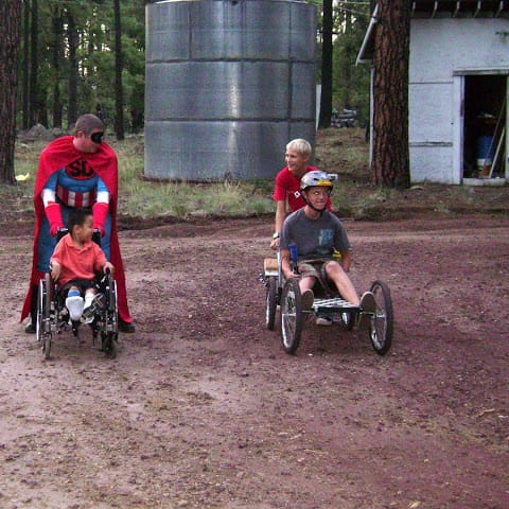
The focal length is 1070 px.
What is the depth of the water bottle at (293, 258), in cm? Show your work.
Opposite edges: (293, 243), (295, 273)
Physical span ≈ 23.9 cm
Span in pixels = sqrt((295 - 293)^2 + (273 - 243)^2) = 30 px
Depth = focal length * physical span / span in pixels = 1070 * 23.9 / 30 = 852.4 cm
